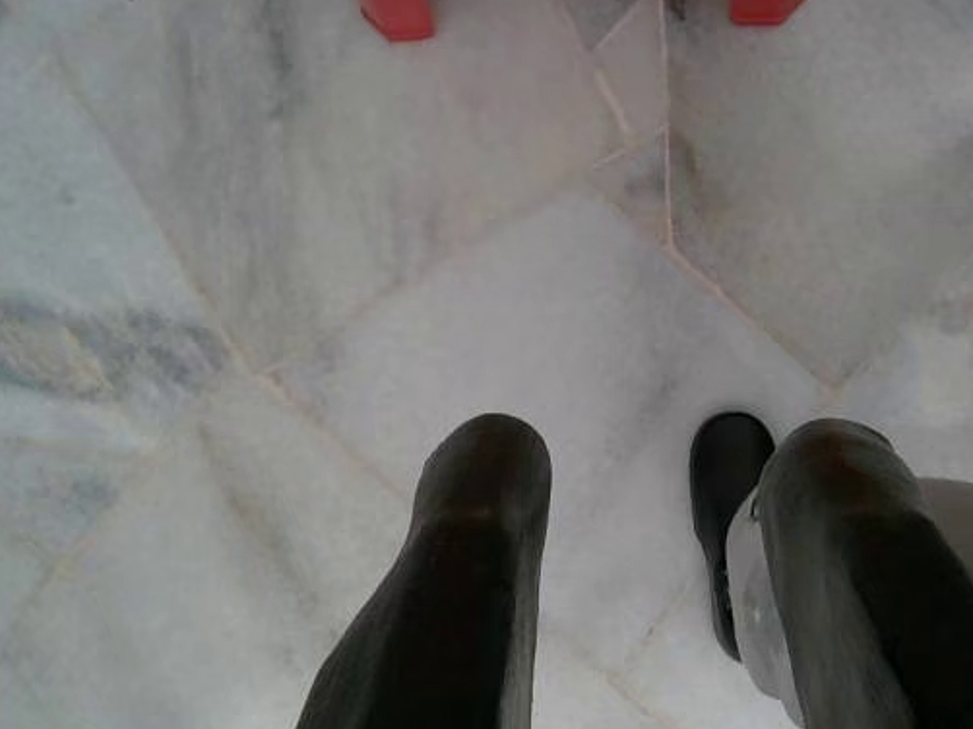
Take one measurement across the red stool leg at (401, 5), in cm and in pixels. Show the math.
Actual size ≈ 5.0 cm
Opposite edges: (361, 5), (429, 5)
Size in the image = 429 − 361 = 68 px
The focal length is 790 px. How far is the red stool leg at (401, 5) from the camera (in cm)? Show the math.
Depth = focal length × actual size / size in the image = 790 × 5.0 / 68 = 58.1 cm
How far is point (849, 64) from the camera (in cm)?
60.3
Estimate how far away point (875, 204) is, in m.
0.610
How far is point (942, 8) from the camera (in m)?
0.597
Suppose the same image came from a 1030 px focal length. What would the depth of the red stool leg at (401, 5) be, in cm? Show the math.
Depth = focal length × actual size / size in the image = 1030 × 5.0 / 68 = 75.7 cm
